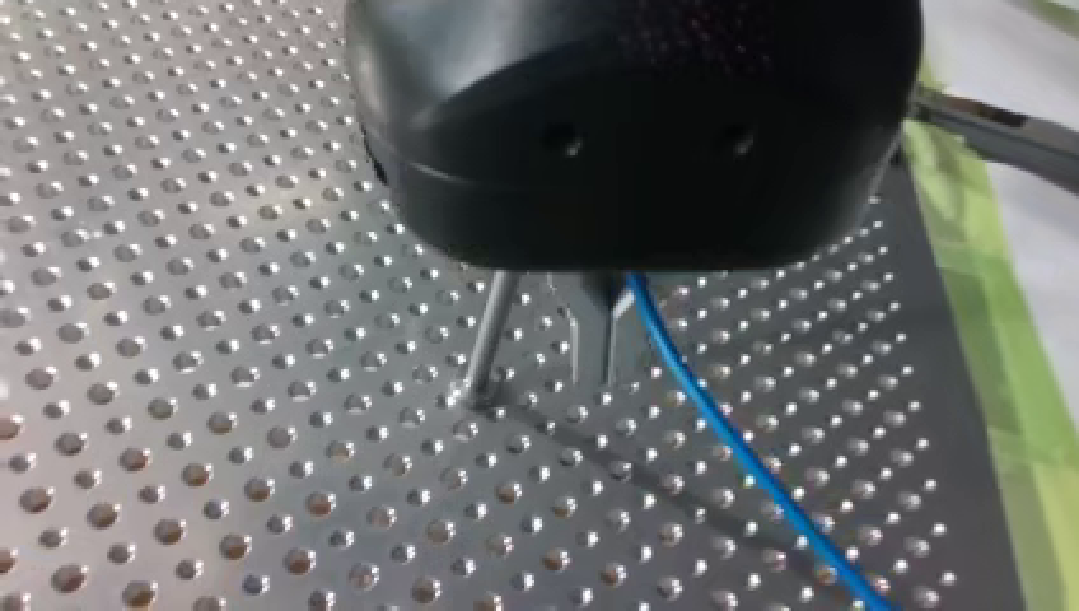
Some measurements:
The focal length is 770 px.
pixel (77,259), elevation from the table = 0 inches.
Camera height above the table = 10 inches.
